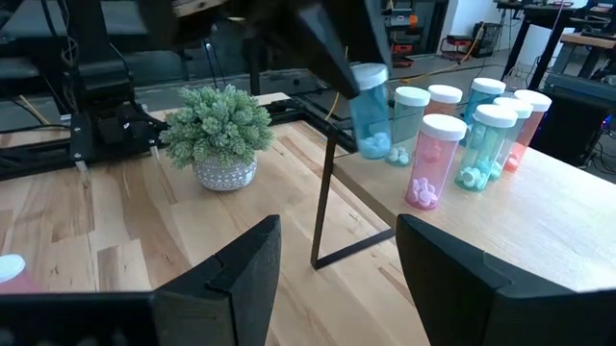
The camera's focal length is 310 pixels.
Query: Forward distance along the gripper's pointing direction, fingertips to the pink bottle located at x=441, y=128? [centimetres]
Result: Around 8.3cm to go.
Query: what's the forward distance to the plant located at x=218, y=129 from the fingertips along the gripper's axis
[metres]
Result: Around 0.288m to go.
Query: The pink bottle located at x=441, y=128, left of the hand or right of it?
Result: It's right for the pink bottle located at x=441, y=128.
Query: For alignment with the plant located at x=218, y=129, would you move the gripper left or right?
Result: Left for the plant located at x=218, y=129.
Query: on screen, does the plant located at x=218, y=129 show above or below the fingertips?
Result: In the 2D image, the plant located at x=218, y=129 is above the fingertips.
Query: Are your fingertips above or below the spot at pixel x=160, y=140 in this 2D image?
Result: In the 2D image, the fingertips are below the spot at pixel x=160, y=140.
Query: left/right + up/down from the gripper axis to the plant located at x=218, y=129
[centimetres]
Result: Shift 13.0cm left and 3.0cm down.
